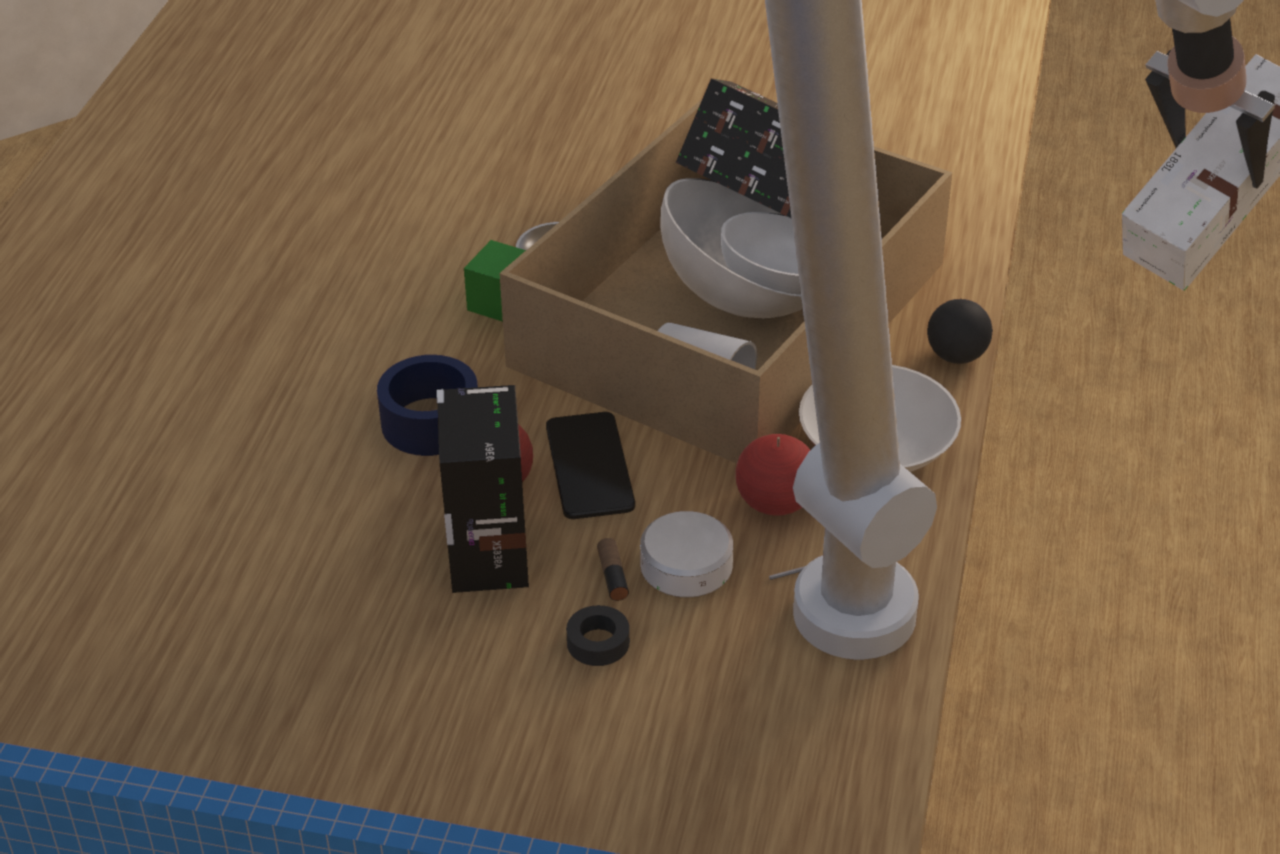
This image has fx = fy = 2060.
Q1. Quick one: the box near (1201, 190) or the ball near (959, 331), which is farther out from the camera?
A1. the ball

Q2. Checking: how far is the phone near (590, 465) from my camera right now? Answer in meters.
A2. 2.00 metres

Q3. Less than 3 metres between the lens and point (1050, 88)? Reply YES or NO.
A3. NO

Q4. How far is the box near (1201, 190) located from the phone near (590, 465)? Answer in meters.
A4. 0.63 metres

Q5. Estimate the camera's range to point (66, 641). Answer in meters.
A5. 1.84 metres

